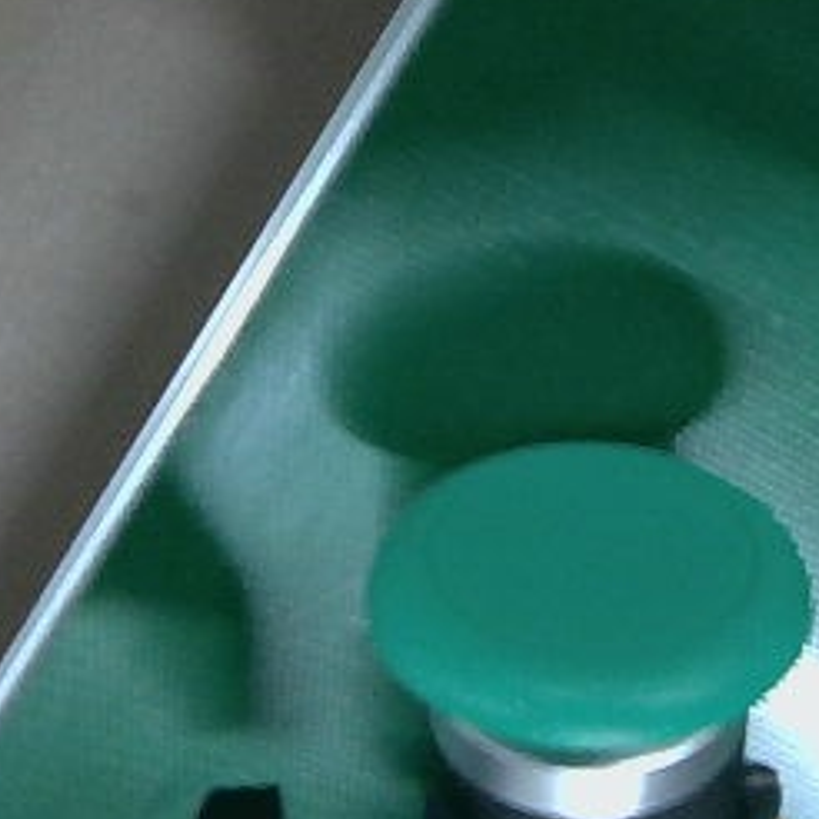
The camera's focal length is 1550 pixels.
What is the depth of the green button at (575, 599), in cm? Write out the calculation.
Physical span ≈ 3.8 cm
Edges: (371, 599), (807, 599)
Span in pixels = 807 - 371 = 436 px
Distance = focal length × physical span / span in pixels = 1550 × 3.8 / 436 = 13.5 cm
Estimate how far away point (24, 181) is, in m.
0.205
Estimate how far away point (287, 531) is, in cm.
15.0
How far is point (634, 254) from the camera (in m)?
0.144
